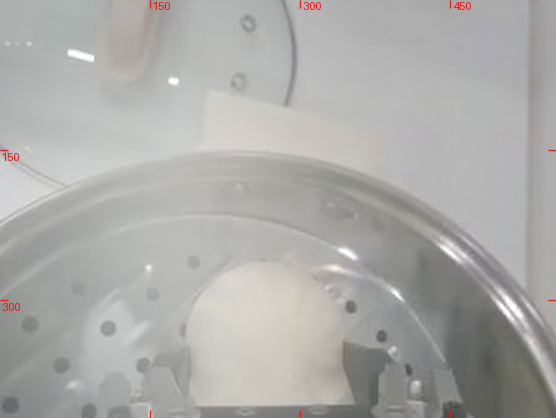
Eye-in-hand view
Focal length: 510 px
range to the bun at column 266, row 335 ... 223 millimeters
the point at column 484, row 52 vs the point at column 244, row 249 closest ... the point at column 244, row 249
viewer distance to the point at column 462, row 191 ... 494 millimeters
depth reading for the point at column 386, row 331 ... 266 millimeters
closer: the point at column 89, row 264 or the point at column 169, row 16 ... the point at column 89, row 264
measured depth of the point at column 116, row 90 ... 401 millimeters
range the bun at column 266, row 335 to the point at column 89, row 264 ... 85 millimeters
